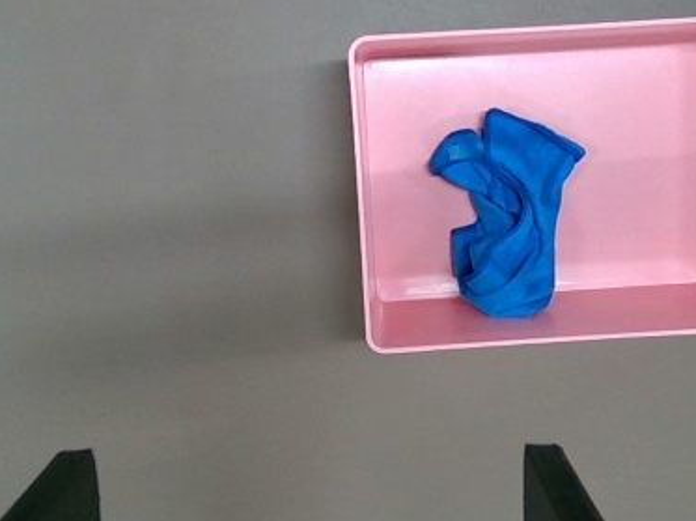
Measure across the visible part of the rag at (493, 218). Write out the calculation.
True size ≈ 16.2 cm
Edge pixels: (475, 304), (516, 116)
Size in the image = √((516 − 475)² + (304 − 116)²) = 192 px
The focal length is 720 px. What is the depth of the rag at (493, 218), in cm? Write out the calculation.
Depth = focal length × true size ÷ size in the image = 720 × 16.2 ÷ 192 = 60.8 cm
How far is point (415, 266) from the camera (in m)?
0.649
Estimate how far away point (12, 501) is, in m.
0.681
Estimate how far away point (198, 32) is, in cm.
61.6
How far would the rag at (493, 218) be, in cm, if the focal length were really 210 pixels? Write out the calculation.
Depth = focal length × true size ÷ size in the image = 210 × 16.2 ÷ 192 = 17.7 cm
